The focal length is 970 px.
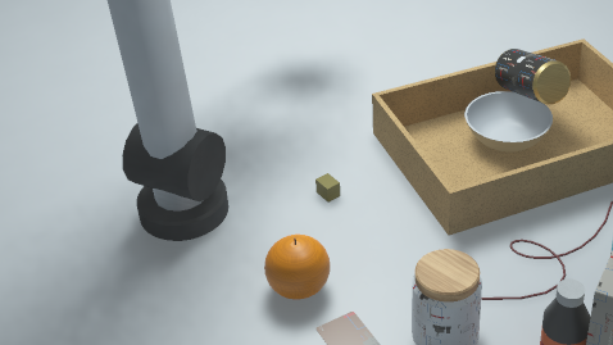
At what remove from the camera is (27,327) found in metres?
1.25

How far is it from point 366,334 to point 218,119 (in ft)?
1.69

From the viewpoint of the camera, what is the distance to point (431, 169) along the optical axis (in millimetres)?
1317

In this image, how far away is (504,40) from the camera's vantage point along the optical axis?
1710 millimetres

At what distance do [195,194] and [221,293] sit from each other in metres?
0.14

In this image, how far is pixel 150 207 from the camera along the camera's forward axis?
1357 millimetres

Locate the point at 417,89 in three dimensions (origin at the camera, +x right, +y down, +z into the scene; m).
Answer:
(0.170, -0.128, 1.485)

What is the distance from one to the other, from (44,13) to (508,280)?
107.6cm

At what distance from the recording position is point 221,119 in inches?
61.81

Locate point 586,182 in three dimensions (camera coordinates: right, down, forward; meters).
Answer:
(0.400, 0.015, 1.363)

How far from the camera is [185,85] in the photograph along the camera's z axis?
124.7cm

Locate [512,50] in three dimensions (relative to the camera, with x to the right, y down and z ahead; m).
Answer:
(0.319, -0.189, 1.486)

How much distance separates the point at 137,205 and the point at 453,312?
0.49m

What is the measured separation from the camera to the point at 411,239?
1.32m

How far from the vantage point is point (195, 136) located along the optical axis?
4.246 feet

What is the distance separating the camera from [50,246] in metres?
1.36
